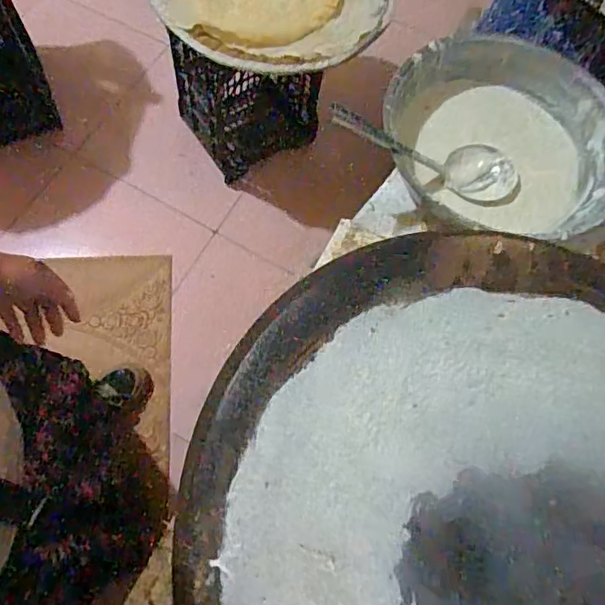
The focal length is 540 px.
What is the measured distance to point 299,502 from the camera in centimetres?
45.9

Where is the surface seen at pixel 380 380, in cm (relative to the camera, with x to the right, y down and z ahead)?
(6.7, 6.7, 49.6)

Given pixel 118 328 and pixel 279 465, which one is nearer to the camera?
pixel 279 465

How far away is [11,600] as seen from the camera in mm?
794

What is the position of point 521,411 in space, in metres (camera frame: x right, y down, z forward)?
(0.188, 0.092, 0.499)

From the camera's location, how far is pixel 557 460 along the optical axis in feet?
1.600

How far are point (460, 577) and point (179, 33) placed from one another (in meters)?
1.086

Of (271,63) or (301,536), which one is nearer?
(301,536)

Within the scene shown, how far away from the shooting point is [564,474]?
0.483 meters

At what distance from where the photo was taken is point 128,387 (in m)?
1.248

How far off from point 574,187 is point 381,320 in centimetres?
53.1

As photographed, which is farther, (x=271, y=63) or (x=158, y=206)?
(x=158, y=206)

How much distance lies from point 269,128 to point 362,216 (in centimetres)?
76.3

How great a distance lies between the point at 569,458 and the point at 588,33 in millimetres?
727

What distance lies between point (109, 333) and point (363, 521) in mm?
1048

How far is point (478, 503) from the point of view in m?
0.466

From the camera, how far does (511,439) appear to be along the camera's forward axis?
1.609 ft

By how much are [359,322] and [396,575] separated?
0.201m

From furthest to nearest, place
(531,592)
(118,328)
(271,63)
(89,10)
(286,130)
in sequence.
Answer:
(89,10), (286,130), (118,328), (271,63), (531,592)

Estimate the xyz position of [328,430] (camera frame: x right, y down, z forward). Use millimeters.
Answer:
(21, 107, 478)

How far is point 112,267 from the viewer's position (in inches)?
55.93

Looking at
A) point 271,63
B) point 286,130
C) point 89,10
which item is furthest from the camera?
point 89,10

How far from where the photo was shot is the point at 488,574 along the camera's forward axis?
450 mm
